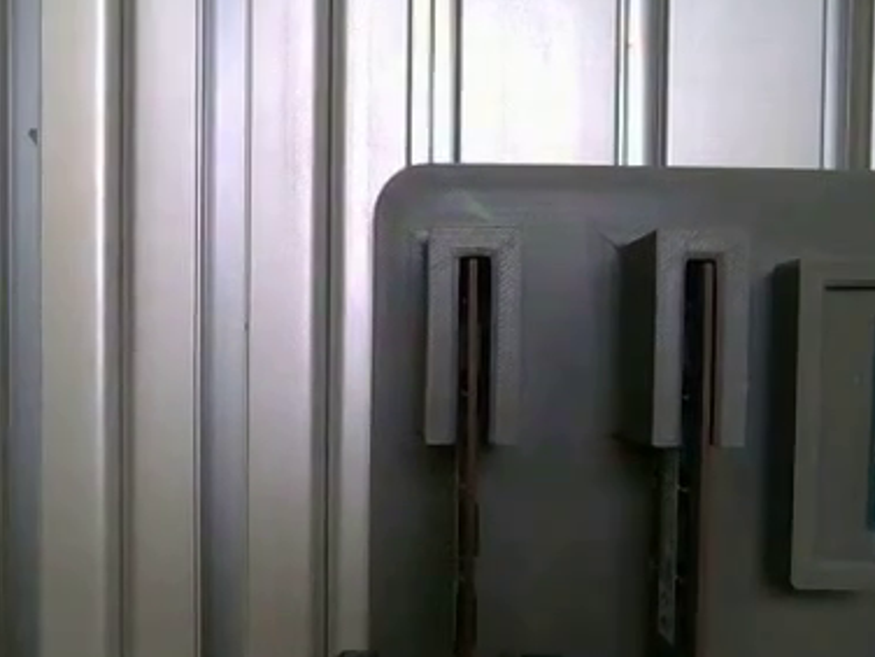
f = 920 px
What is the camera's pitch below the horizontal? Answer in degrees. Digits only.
86
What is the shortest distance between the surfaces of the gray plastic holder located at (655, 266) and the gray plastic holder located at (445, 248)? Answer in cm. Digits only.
2
